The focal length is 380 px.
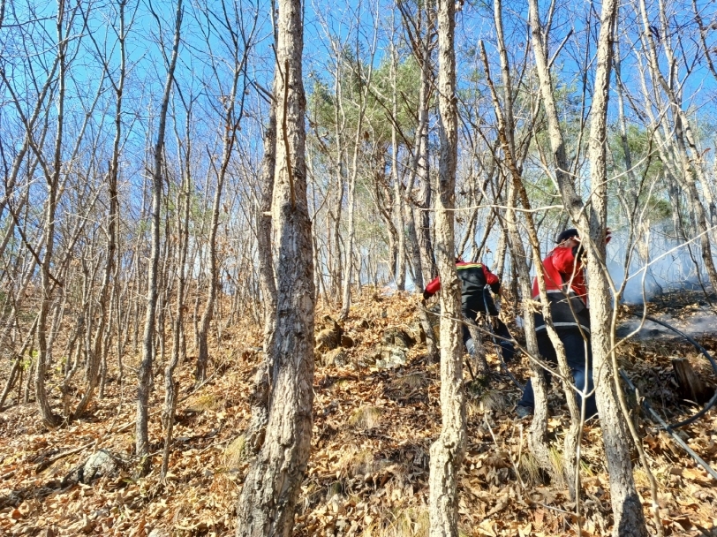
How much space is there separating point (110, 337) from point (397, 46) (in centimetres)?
924

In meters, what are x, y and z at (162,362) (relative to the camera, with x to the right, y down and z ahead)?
(-3.41, 1.64, 6.57)

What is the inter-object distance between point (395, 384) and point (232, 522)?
8.01ft

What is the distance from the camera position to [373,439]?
394cm

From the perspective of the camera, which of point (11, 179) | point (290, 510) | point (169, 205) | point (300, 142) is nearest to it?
point (290, 510)

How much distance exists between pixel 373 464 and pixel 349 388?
183 centimetres

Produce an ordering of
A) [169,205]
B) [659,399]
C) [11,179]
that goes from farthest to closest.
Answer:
[169,205] > [11,179] > [659,399]

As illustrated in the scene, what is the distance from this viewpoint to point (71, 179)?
8.09 meters

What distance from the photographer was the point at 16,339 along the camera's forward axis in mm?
9070

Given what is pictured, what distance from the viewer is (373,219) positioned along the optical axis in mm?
16125

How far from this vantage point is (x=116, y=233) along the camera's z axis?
6.79 meters

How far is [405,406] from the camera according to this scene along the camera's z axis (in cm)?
451

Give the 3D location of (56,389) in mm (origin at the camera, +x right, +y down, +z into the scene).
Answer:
(-6333, 2550, 7926)

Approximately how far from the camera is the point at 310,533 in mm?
3025

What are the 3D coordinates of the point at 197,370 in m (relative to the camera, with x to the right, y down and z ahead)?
(-2.96, 1.88, 6.94)

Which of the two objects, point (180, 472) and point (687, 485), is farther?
point (180, 472)

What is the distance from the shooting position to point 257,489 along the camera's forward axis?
2.45 m

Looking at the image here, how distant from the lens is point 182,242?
7.10 meters

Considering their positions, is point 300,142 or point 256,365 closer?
point 300,142

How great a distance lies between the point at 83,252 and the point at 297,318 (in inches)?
317

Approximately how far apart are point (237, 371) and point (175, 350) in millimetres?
2493

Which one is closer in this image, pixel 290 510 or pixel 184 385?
pixel 290 510

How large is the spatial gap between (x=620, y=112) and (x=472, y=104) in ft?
13.7
